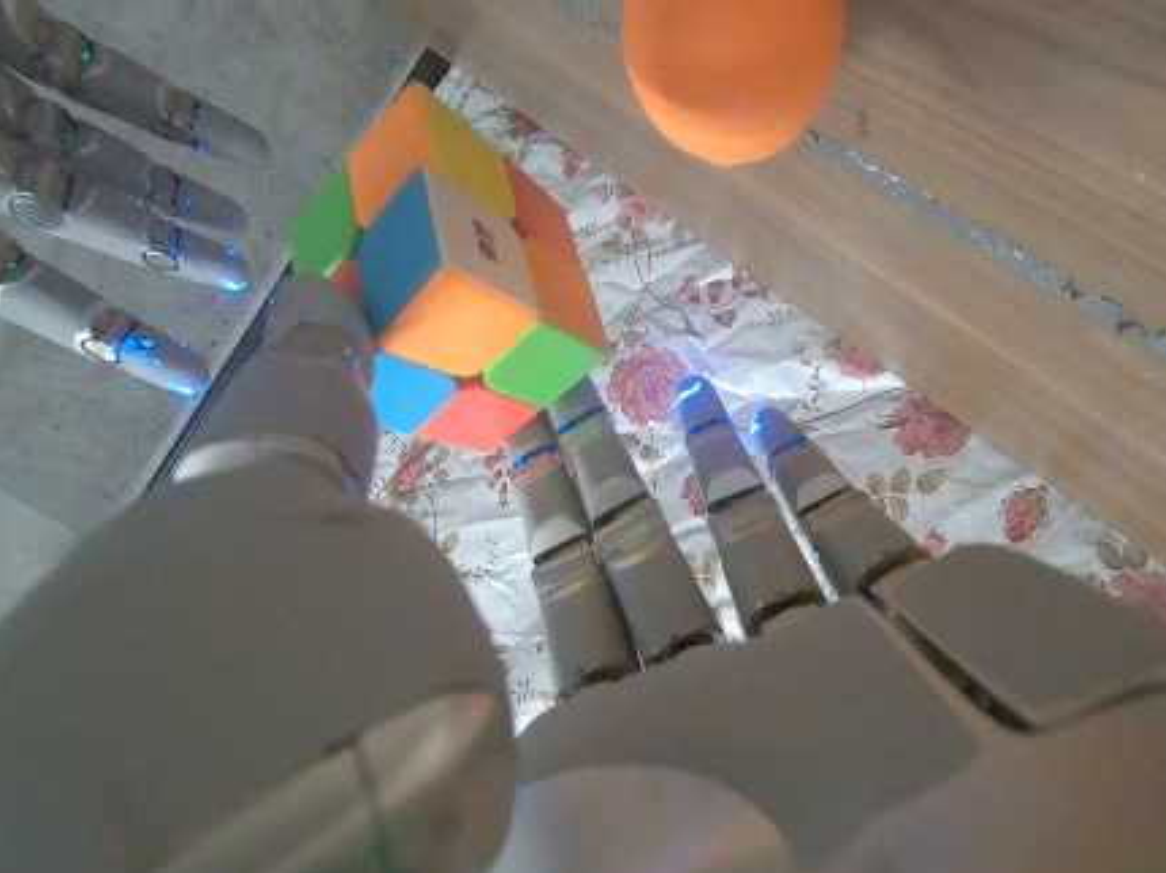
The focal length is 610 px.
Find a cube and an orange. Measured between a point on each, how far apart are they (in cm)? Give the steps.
Cube: at (421, 136), depth ≈ 12.3 cm
Orange: at (733, 58), depth ≈ 19.1 cm
Gap in the image plane ≈ 9.2 cm
Depth gap = 19.1 - 12.3 = 6.8 cm
Total distance = √(gap in the image plane² + depth gap²) = √(9.2² + 6.8²) = 11.4 cm
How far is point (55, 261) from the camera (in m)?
0.705
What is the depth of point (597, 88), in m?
0.465
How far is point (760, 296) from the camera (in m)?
0.591
